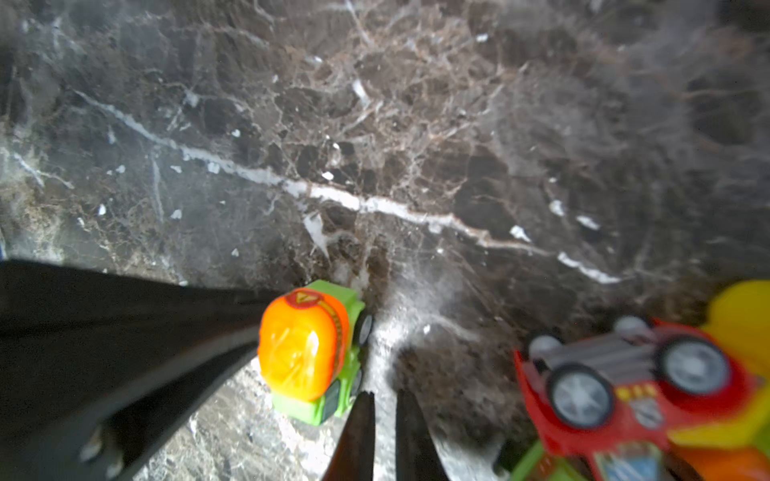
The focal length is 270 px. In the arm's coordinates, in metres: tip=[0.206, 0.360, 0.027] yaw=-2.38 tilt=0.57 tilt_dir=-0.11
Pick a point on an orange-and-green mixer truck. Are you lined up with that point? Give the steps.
Orange-and-green mixer truck: pixel (304, 353)
Spot straight below the gripper: (382, 401)
Gap right in the image ≈ -0.015 m
Gap up in the image ≈ 0.023 m
Image right, in the arm's axes = (cos(yaw), sin(yaw)) = (cos(-2.38), sin(-2.38)) = (-0.724, -0.690)
Image up, in the arm's axes = (-sin(yaw), cos(yaw)) = (0.690, -0.724)
Move = gap right × image right + gap up × image up = -0.015 × (-0.724, -0.690) + 0.023 × (0.690, -0.724) = (0.027, -0.006) m
Goal = tip + move = (0.206, 0.360) + (0.027, -0.006) = (0.233, 0.354) m
Distance to move = √(0.027² + (-0.006)²) = 0.028 m
Lined up (within 0.02 m)? 0.028 ≥ 0.02, so no
